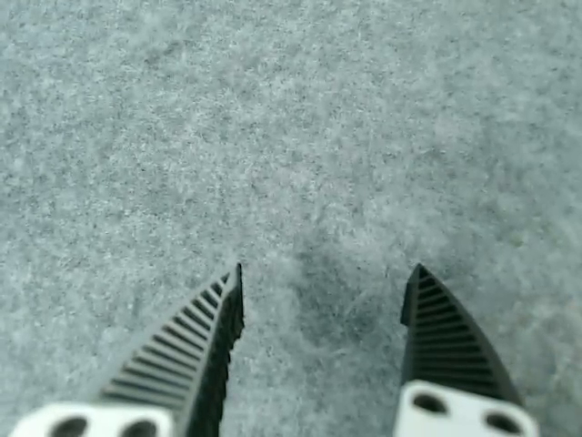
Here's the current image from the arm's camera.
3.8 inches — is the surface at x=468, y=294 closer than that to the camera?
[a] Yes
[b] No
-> b
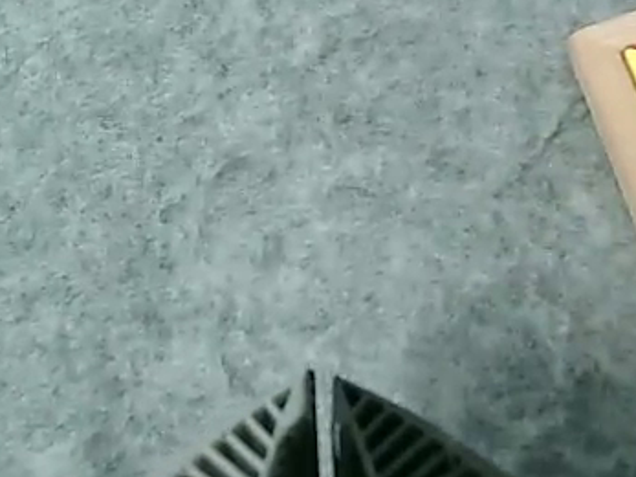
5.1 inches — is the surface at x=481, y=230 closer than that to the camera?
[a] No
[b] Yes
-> a
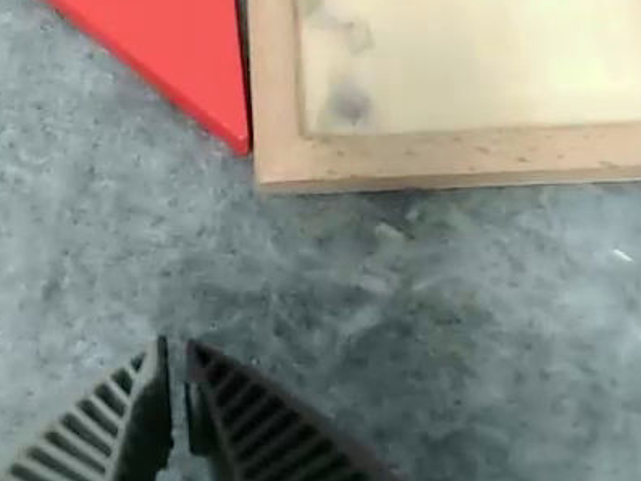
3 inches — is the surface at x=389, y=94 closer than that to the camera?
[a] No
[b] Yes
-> a
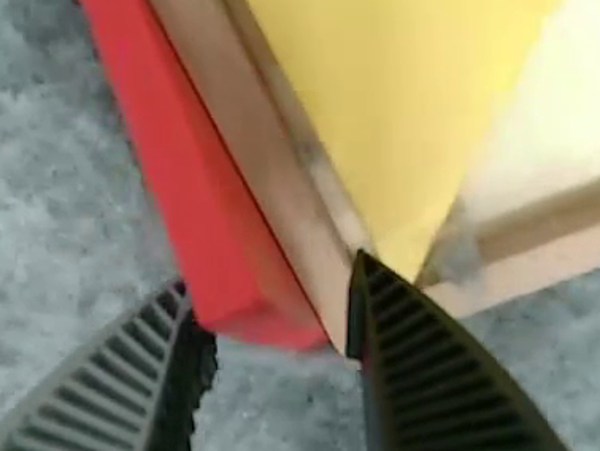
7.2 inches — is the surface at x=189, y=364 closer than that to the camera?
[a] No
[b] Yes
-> b
